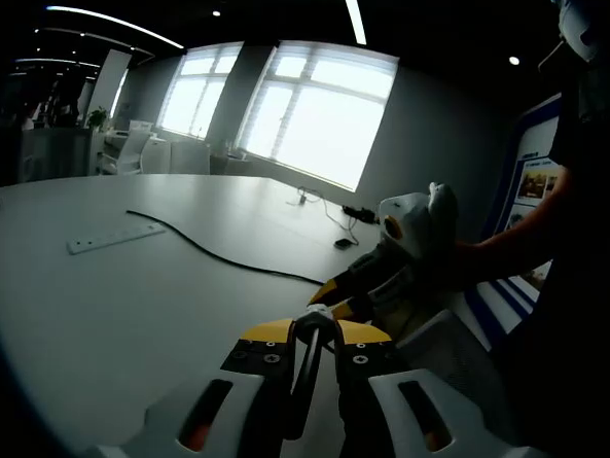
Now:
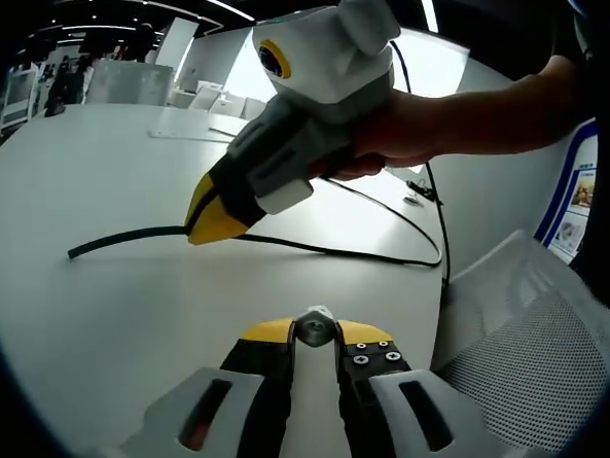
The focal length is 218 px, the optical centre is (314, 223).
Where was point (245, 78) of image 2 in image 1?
[176, 112]
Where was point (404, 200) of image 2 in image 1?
[335, 244]
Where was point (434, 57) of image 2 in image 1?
[362, 70]
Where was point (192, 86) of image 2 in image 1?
[125, 126]
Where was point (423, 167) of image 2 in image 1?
[358, 185]
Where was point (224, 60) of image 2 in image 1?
[156, 93]
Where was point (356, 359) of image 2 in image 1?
on the gripper
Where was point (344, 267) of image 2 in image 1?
hidden
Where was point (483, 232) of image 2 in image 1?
hidden
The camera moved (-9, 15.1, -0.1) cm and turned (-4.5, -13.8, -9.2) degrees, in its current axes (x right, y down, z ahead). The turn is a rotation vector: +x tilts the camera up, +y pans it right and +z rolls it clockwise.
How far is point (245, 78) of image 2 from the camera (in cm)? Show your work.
Match in image 1: (176, 112)
Lens distortion: too large to triangulate
Depth ~ 382.9 cm
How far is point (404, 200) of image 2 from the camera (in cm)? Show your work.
Match in image 1: (335, 244)
Lens distortion: too large to triangulate
Depth ~ 87.2 cm
